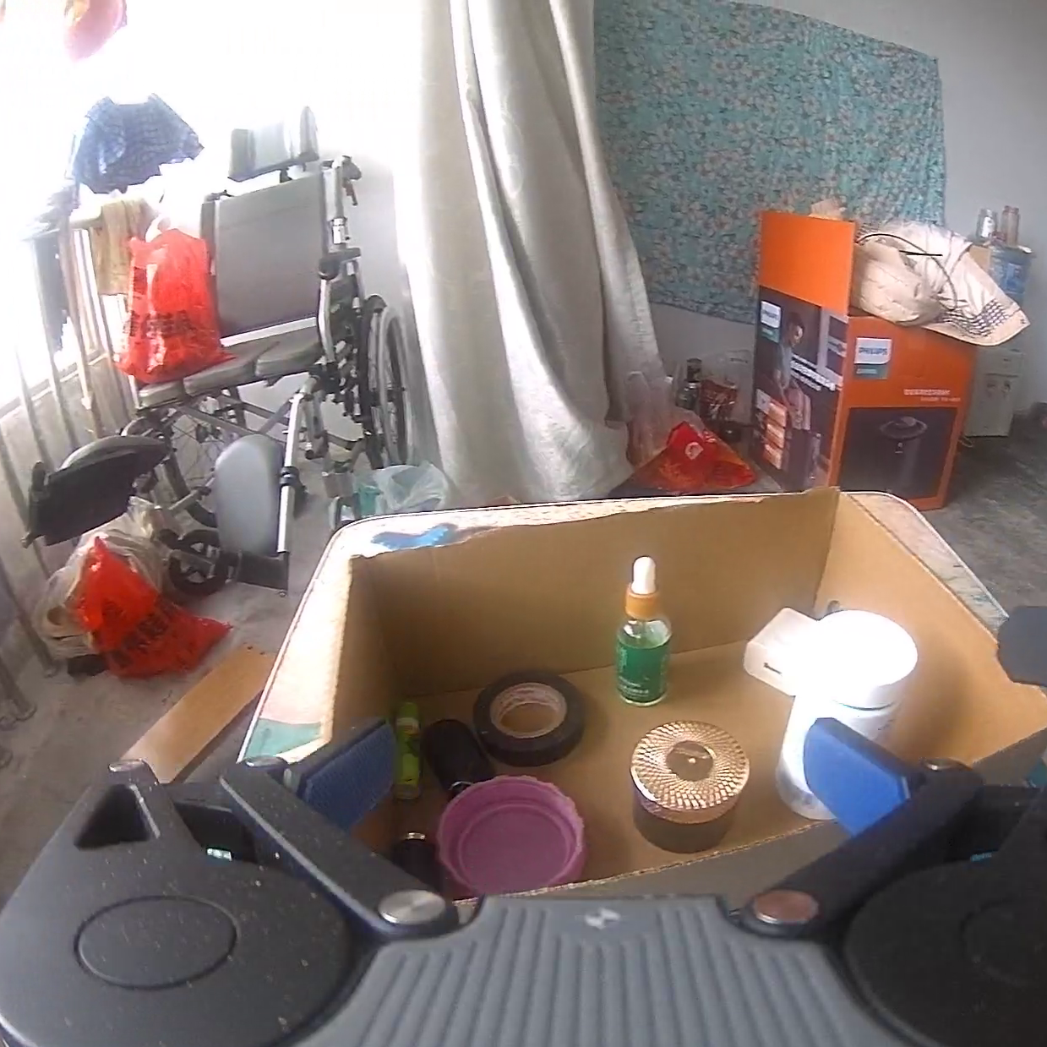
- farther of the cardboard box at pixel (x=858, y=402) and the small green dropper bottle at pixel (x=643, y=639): the cardboard box
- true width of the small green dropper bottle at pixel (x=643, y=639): 3.1 cm
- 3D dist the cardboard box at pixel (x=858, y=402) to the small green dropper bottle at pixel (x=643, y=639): 118.7 cm
